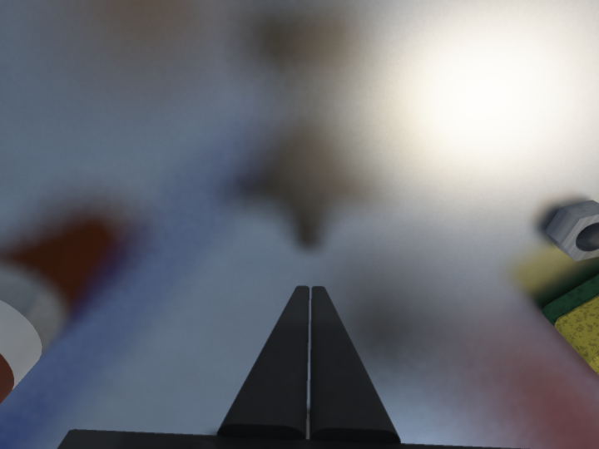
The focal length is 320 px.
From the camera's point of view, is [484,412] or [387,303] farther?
[484,412]

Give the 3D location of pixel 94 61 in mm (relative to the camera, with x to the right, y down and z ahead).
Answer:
(-55, -44, 87)

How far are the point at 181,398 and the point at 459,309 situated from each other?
0.431ft

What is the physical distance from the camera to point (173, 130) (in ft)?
0.311

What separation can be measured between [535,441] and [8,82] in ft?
0.861

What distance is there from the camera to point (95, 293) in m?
0.124

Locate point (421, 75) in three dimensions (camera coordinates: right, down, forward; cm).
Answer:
(3.3, -4.0, 8.7)

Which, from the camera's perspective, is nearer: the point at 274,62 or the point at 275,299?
the point at 274,62

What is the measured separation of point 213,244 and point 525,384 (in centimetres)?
15.0

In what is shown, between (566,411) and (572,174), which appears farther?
(566,411)

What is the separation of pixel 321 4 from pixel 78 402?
0.195 meters

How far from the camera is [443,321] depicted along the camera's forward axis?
0.419ft

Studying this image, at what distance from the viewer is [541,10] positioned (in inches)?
3.13

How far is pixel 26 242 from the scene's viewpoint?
0.114 metres

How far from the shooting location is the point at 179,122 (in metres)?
0.094

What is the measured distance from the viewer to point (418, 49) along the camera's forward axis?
0.084m

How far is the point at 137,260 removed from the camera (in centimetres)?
11.7
